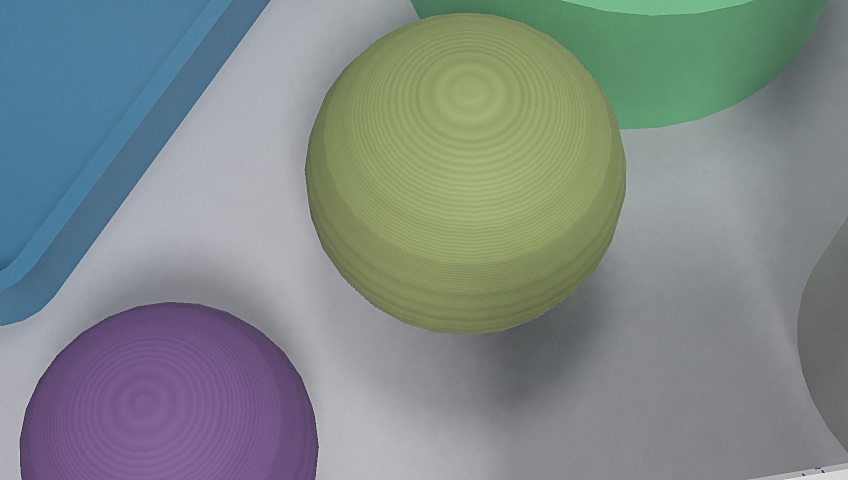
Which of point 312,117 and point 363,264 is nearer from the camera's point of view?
point 363,264

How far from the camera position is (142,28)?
326 millimetres

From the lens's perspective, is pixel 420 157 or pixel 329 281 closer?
pixel 420 157

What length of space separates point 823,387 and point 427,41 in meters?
0.113

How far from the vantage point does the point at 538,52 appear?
0.254 m

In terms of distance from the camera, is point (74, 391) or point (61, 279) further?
point (61, 279)

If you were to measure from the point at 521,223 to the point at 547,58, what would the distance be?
0.112 ft

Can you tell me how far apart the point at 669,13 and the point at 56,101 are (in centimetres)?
14.7

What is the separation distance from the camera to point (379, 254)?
251mm

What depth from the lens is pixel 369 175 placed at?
0.247 metres

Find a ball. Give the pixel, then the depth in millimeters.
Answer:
(465, 173), 241 millimeters

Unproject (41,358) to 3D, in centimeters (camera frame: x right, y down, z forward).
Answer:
(-8.5, 2.6, 29.3)

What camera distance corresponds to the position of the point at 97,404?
0.755 ft

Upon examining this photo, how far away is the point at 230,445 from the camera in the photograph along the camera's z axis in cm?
23.1

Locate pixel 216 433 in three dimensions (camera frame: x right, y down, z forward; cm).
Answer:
(-3.6, 3.4, 23.0)

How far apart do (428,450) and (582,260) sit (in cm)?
5.8

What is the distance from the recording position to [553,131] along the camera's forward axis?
0.245 metres

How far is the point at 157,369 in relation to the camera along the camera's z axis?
232mm
